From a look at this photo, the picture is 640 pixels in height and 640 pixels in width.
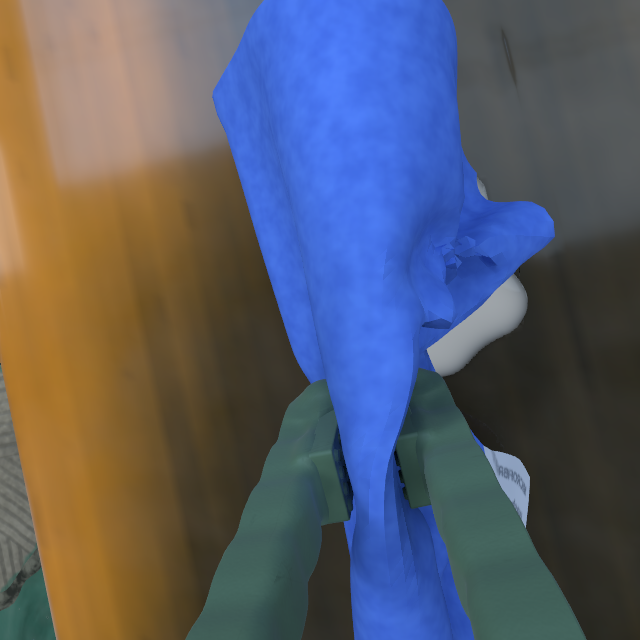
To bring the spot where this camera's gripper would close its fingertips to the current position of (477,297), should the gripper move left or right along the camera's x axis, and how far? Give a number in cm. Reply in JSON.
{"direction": "right", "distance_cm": 3.2}

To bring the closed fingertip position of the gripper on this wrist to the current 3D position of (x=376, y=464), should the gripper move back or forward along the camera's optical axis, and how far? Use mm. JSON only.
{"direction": "back", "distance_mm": 45}

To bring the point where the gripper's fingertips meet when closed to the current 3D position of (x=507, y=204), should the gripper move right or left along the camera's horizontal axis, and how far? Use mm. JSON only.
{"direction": "right", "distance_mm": 43}

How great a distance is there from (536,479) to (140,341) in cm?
17.9

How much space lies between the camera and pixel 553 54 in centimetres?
25.1

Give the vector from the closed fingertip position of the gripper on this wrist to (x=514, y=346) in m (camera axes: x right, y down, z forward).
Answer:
(0.066, -0.016, 0.080)

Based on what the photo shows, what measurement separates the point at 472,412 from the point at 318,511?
136 mm

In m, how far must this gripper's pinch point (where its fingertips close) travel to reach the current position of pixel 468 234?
0.06

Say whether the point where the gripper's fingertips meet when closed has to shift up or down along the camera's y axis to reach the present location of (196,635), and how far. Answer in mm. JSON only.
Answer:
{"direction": "down", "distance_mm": 19}

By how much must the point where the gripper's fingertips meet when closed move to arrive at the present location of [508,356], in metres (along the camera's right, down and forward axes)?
(0.064, -0.012, 0.081)

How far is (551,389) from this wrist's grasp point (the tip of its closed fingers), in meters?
0.11

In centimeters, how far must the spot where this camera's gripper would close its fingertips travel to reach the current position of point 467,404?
9.6

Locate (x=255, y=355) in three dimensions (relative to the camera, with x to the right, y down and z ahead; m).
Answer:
(-0.028, 0.015, 0.266)

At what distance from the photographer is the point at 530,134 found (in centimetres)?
25.2

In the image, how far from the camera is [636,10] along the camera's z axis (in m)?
0.25

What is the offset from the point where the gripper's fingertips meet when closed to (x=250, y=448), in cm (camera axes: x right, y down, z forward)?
(-4.4, 2.9, 9.5)

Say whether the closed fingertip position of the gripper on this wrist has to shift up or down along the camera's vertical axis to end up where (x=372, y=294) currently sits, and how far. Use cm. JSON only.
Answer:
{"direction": "up", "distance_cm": 3.2}

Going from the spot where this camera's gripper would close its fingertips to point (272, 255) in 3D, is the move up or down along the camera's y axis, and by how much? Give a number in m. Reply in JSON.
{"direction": "up", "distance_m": 0.046}

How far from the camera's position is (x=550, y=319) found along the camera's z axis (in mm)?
249

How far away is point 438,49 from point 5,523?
1210 millimetres
